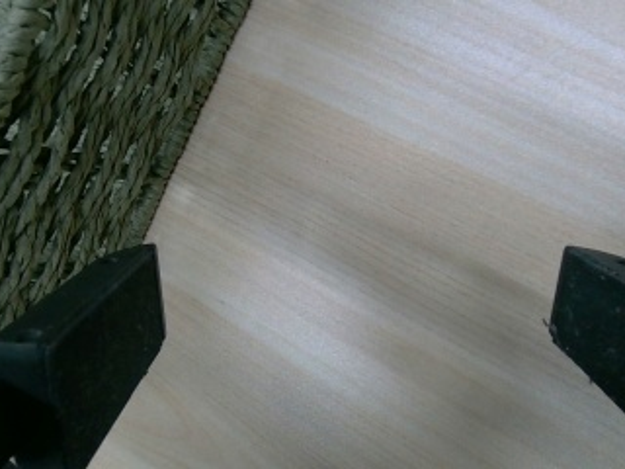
1. Give me the range from the camera to the surface at x=280, y=313. Report lengths in m. Reply in plain English.
0.150 metres or so.
2. Give me the range from the camera to the surface at x=233, y=114. Report lengths in m. Reply in plain English.
0.152 metres or so.
3. Give me the range from the camera to the surface at x=143, y=104. Report lengths in m. Reply in plain English.
0.131 metres or so.
4. Give me the range from the camera to the surface at x=344, y=374. Report lengths in m. Reply in plain English.
0.144 metres or so.
